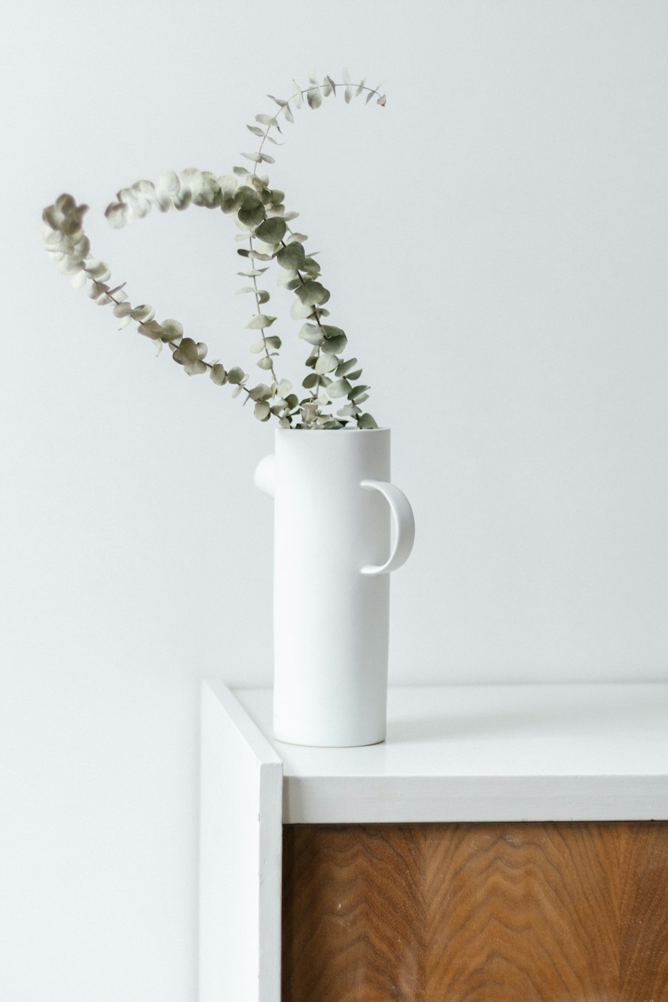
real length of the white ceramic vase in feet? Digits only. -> 0.9
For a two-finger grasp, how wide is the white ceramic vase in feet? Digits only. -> 0.3
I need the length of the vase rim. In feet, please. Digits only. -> 0.3
